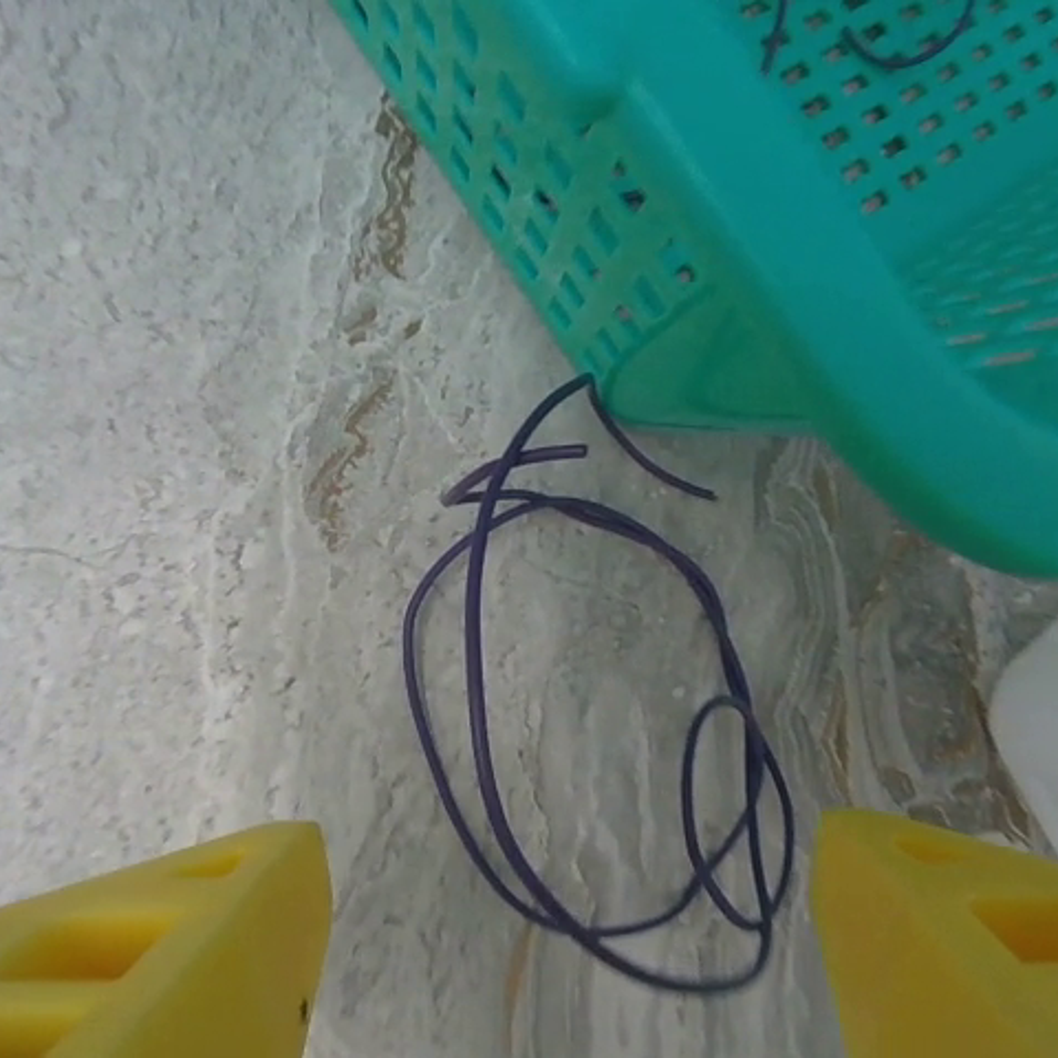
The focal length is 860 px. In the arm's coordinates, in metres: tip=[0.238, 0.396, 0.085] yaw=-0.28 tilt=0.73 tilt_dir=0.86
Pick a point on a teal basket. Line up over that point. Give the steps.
Teal basket: at (977, 265)
Where the gripper would land: (440, 803)
Gap right in the picture ~ 0.099 m
Gap up in the picture ~ 0.101 m
Picture right, in the arm's axes = (cos(yaw), sin(yaw)) = (cos(-0.28), sin(-0.28)) = (0.961, -0.276)
Picture up, in the arm's axes = (-sin(yaw), cos(yaw)) = (0.276, 0.961)
Move = gap right * picture right + gap up * picture up = 0.099 * (0.961, -0.276) + 0.101 * (0.276, 0.961) = (0.123, 0.070) m
Target = tip + move = (0.238, 0.396) + (0.123, 0.070) = (0.361, 0.466) m
Length of the move = sqrt(0.123**2 + 0.070**2) = 0.142 m
Lined up already (within 0.02 m)? 0.142 >= 0.02, so no
